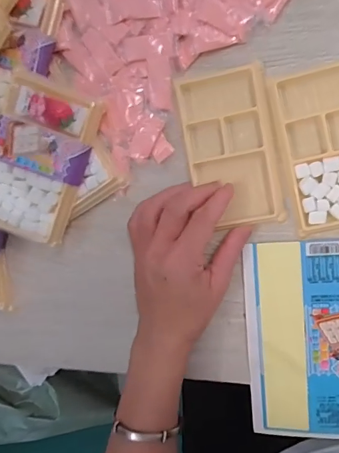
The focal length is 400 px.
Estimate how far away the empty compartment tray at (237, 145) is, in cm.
33.9
